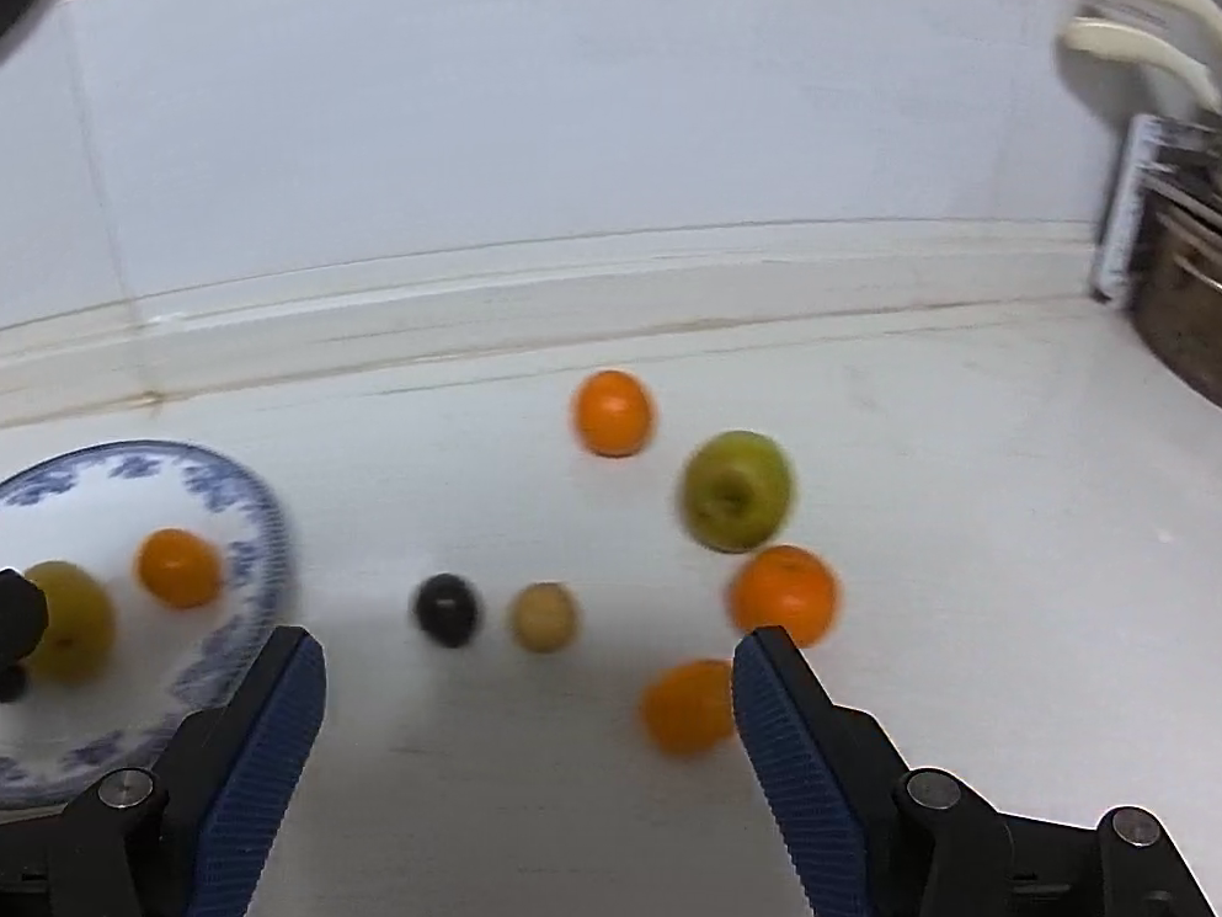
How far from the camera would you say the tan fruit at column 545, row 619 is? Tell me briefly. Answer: 26.5 centimetres or so.
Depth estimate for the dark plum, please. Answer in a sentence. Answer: I'd estimate 27.0 centimetres.
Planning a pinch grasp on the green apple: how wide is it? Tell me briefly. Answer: Looks like 4.7 centimetres.
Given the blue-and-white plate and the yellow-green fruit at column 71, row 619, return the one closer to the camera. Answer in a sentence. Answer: The yellow-green fruit is closer to the camera.
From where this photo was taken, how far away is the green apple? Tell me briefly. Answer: Maybe 29.1 centimetres.
